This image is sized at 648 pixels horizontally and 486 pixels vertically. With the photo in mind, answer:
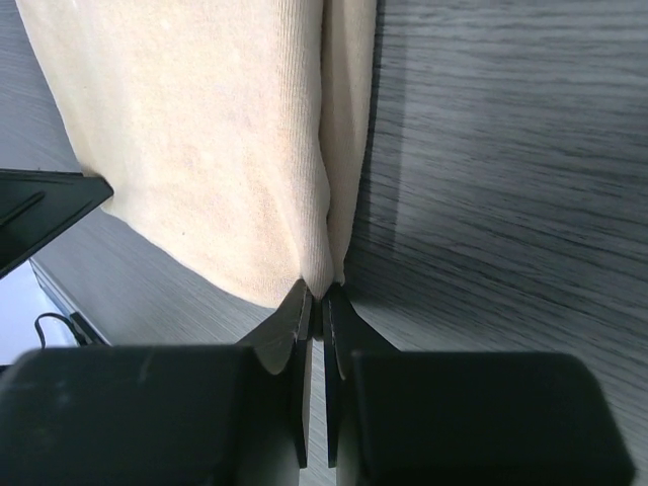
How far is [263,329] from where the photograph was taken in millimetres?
94

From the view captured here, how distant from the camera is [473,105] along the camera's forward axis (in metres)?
0.093

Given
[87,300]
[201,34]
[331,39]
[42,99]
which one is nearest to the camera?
[331,39]

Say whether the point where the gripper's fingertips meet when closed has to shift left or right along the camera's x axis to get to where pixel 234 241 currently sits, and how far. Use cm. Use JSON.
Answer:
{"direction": "left", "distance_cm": 3.6}

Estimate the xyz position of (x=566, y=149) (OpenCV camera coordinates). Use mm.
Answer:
(51, -20, 84)

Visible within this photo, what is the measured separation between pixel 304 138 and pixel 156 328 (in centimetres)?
27.4

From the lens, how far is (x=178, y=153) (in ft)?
0.568

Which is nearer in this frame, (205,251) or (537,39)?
(537,39)

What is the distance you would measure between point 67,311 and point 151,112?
57.3 cm

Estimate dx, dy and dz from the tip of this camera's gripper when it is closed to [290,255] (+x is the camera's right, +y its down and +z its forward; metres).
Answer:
(-0.011, -0.013, 0.000)

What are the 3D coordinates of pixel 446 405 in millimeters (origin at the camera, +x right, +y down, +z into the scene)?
(10, 13, 32)

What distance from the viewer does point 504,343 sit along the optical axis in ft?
0.366

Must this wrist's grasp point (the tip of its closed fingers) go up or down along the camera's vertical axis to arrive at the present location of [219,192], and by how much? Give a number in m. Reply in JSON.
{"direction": "up", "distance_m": 0.038}

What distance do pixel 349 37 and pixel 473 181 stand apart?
49 mm

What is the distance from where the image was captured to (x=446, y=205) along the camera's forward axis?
0.108 meters

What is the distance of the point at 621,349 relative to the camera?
0.091 m

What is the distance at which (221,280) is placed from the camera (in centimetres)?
19.0

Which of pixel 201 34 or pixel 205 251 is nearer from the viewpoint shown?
pixel 201 34

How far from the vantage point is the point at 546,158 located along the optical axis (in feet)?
0.286

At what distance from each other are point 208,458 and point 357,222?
103mm

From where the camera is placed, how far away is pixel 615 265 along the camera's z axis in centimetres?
8.6

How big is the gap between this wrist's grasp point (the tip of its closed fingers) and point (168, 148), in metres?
0.095

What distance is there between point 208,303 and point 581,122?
21.1 centimetres

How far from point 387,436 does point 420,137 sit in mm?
86

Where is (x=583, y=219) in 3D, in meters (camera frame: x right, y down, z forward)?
(0.057, -0.005, 0.086)

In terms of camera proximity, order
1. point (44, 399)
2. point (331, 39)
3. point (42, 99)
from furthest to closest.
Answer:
point (42, 99)
point (331, 39)
point (44, 399)

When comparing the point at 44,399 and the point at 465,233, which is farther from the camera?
the point at 465,233
